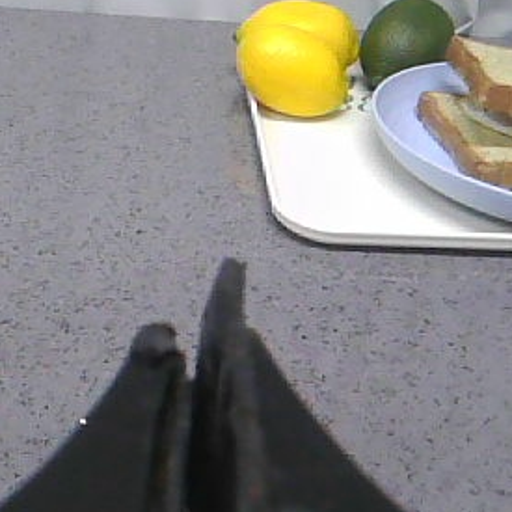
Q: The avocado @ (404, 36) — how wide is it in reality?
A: Roughly 2.8in.
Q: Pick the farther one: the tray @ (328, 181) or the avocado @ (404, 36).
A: The avocado.
